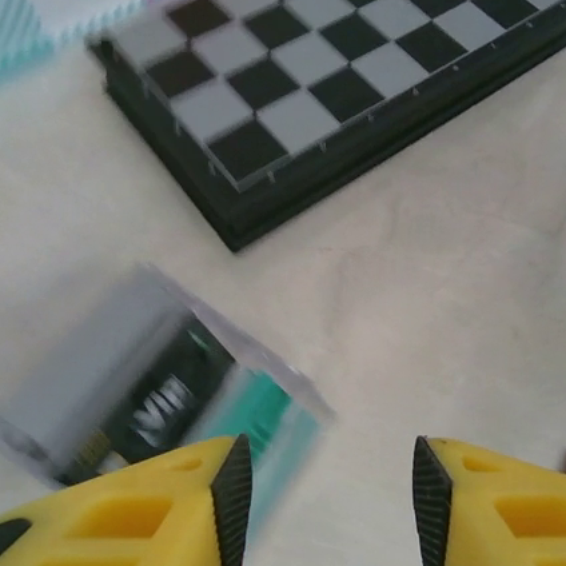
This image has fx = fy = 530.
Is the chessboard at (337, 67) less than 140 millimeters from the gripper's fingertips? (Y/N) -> N
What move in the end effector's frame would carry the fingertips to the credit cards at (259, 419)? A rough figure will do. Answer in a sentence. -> Move 3 centimeters to the left, 11 centimeters down and 13 centimeters forward.
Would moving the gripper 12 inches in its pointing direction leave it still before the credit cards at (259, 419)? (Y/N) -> N
